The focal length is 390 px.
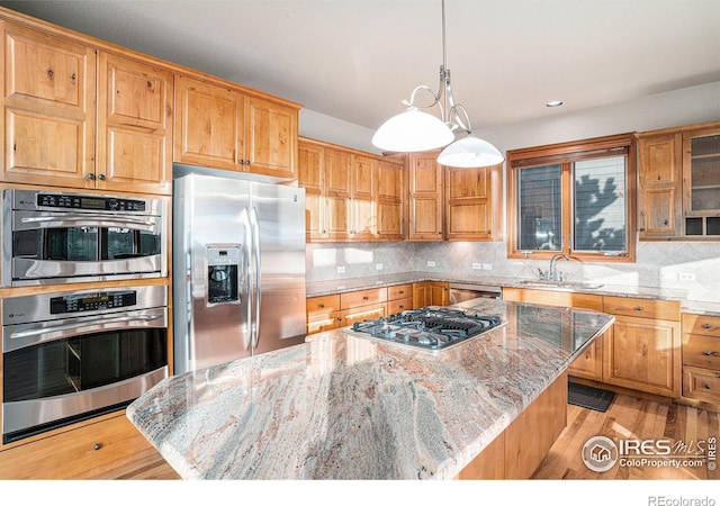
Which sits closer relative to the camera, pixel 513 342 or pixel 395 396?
pixel 395 396

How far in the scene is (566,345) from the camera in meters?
1.63

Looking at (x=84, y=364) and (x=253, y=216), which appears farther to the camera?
(x=253, y=216)

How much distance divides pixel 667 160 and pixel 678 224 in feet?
1.81

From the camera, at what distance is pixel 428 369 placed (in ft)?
4.47

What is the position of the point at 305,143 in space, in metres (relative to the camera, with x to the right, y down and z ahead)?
(-0.51, -1.03, 3.70)

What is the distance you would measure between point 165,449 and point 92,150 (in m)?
2.00

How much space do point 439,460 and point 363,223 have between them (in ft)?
11.7

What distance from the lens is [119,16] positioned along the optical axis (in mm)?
2338

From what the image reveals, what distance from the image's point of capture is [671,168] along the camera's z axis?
130 inches

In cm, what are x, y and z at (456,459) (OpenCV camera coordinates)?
(20, 43, 81)

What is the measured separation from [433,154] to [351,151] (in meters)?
1.13

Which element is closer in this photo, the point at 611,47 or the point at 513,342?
the point at 513,342

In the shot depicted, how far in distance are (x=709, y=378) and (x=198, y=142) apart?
4.15 metres

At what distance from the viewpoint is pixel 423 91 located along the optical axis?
3.53 metres

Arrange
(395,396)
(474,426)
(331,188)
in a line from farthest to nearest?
(331,188), (395,396), (474,426)

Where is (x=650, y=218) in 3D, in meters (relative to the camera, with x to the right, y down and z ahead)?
(2.53, -0.30, 3.41)

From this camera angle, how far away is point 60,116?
2117mm

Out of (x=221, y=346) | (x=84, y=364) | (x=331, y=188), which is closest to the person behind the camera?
(x=84, y=364)

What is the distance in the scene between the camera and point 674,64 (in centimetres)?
303

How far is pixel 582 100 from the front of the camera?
3775 millimetres

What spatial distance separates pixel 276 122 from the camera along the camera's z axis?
3.13 m

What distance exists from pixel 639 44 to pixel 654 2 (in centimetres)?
53
